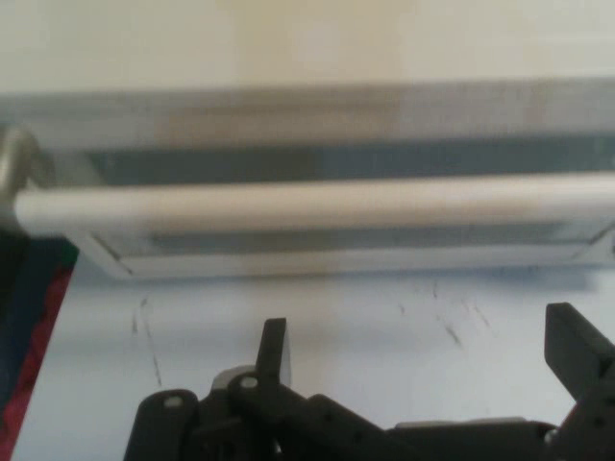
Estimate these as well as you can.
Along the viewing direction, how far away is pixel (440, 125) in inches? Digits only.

11.8

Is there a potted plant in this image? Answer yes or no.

No.

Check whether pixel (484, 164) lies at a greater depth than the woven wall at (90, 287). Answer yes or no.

Not in the image.

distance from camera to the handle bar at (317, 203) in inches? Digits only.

10.6

